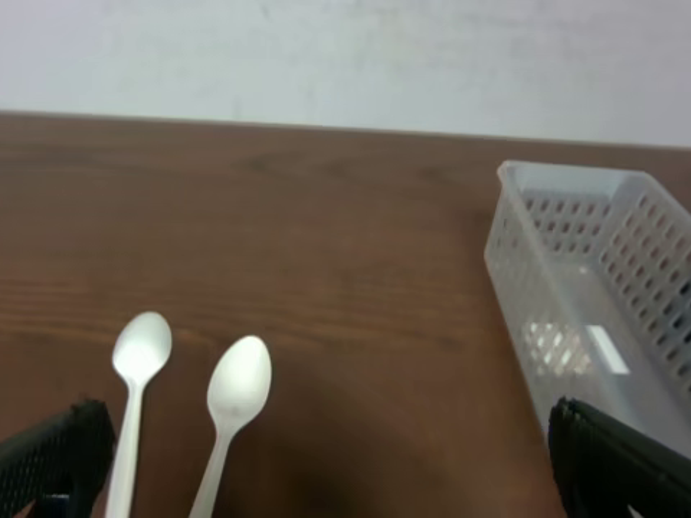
camera proximity the surface at column 449, row 85 vs the surface at column 110, row 288 - the surface at column 110, row 288
camera range to the surface at column 154, row 111 - 566mm
the surface at column 398, row 186 or the surface at column 291, row 225 nearer camera - the surface at column 291, row 225
spatial distance the surface at column 449, row 85 to the surface at column 110, row 288 - 443mm
real distance the surface at column 665, row 492 to the surface at column 154, row 111 - 613mm
distance from camera to the surface at column 485, row 269 - 419mm
sensor-to-surface at column 665, row 492 distance - 65mm
